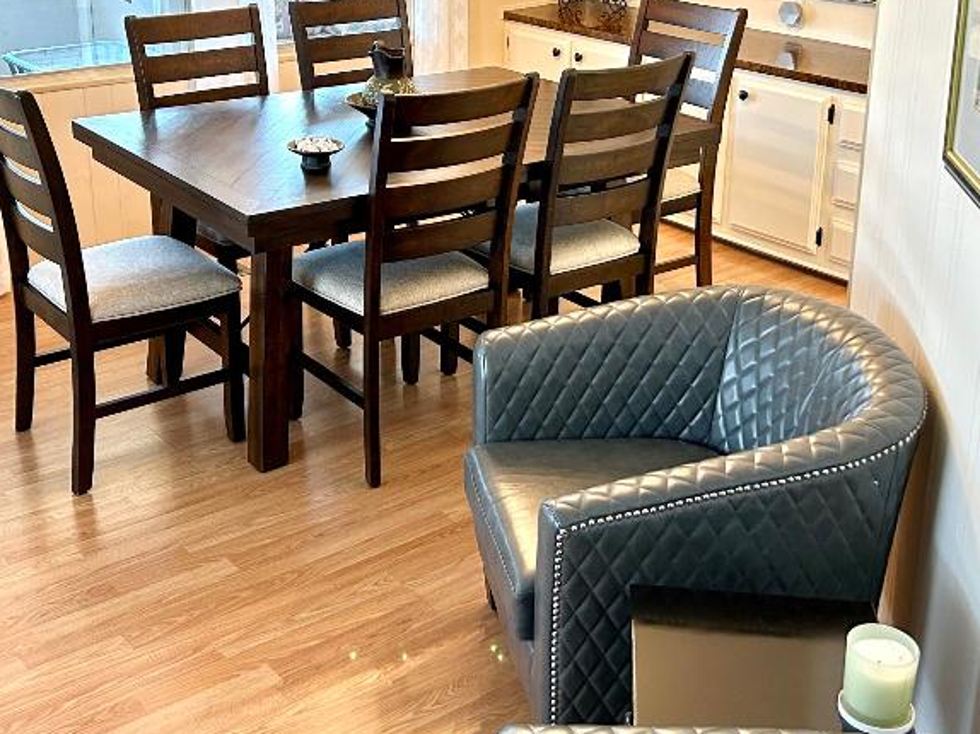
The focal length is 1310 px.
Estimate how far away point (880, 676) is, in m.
1.605
